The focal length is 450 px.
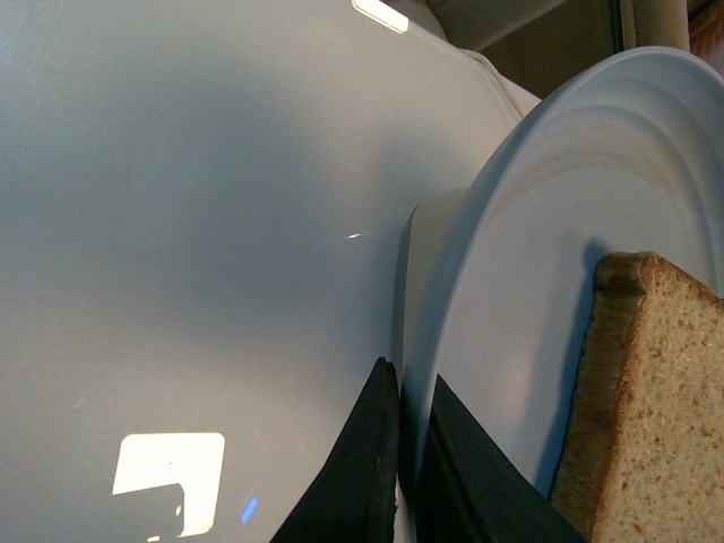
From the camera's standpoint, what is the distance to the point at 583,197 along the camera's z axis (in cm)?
14.5

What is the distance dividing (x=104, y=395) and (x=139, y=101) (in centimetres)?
21.6

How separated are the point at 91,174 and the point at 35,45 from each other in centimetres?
9.2

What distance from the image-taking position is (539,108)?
96 mm

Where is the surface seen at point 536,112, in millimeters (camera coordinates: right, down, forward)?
(37, -35, 95)

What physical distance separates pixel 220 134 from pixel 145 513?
0.949 feet

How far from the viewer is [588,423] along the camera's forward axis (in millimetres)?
135

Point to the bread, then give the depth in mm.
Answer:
(646, 397), 133 mm

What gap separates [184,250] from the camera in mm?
344

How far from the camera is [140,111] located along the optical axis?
338mm

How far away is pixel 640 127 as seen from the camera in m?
0.149

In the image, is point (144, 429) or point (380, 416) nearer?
point (380, 416)

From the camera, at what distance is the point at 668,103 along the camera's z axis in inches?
5.74

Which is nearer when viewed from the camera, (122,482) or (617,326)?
(617,326)

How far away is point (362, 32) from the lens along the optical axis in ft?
1.565

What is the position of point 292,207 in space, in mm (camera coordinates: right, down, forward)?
(-61, -62, 402)

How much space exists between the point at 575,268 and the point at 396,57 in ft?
1.420

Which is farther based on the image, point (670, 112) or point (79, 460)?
point (79, 460)
